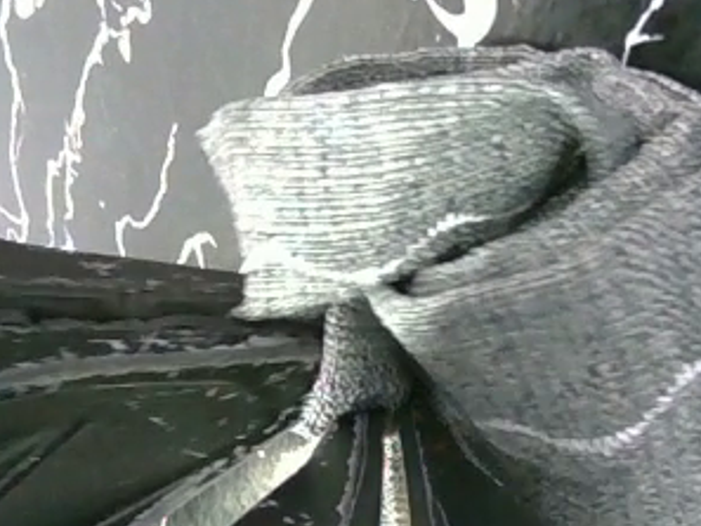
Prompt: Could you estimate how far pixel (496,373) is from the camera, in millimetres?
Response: Roughly 99 mm.

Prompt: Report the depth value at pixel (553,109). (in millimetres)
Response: 99 mm.

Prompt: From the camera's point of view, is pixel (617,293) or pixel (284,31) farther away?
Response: Pixel (284,31).

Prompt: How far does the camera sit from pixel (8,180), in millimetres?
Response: The depth is 275 mm.

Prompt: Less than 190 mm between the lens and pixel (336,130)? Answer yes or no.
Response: yes

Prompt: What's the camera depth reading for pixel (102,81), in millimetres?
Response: 221 mm.

